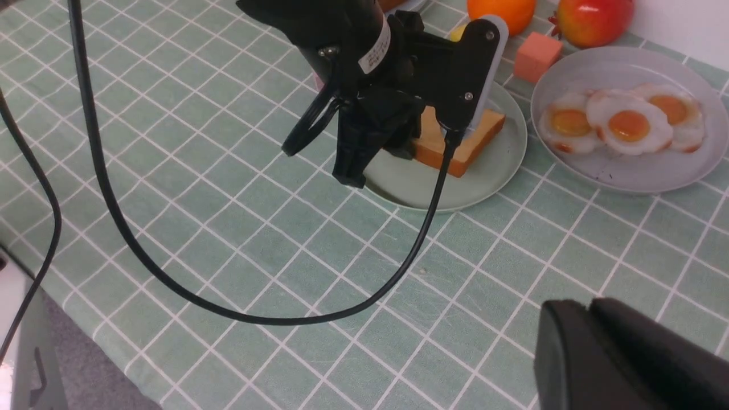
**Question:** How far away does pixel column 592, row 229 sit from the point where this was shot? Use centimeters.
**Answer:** 47.6 cm

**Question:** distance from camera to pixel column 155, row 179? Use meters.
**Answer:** 0.550 m

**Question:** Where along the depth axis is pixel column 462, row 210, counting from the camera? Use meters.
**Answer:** 0.498 m

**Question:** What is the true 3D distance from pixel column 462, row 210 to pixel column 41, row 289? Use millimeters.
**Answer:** 416 mm

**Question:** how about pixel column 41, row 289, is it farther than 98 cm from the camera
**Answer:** No

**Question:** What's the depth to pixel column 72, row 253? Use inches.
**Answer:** 20.2 in

